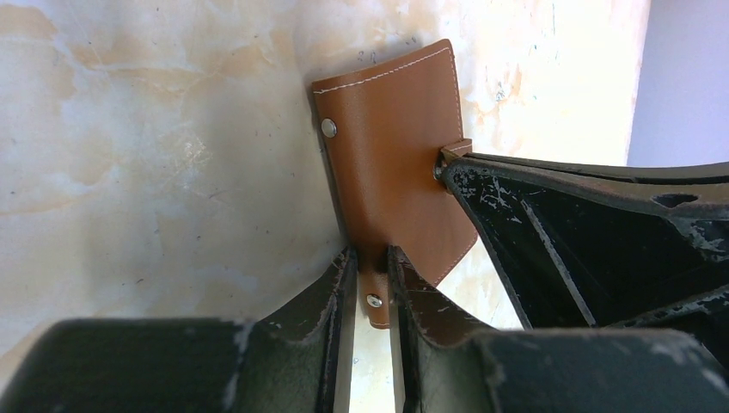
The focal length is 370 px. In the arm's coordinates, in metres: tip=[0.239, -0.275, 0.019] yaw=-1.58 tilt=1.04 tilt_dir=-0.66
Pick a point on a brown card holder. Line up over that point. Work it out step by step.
Brown card holder: at (388, 105)
Spot straight below the gripper: (370, 254)
Error right in the picture ~ 0.004 m
Error up in the picture ~ 0.059 m
Picture right, in the arm's axes = (cos(yaw), sin(yaw)) = (cos(-1.58), sin(-1.58)) = (-0.009, -1.000)
Picture up, in the arm's axes = (-sin(yaw), cos(yaw)) = (1.000, -0.009)
Move = error right * picture right + error up * picture up = 0.004 * (-0.009, -1.000) + 0.059 * (1.000, -0.009) = (0.059, -0.005) m
Goal = tip + move = (0.239, -0.275) + (0.059, -0.005) = (0.298, -0.280) m
Distance to move = sqrt(0.059**2 + (-0.005)**2) = 0.059 m
Lined up before the move (within 0.02 m)? 0.059 >= 0.02, so no
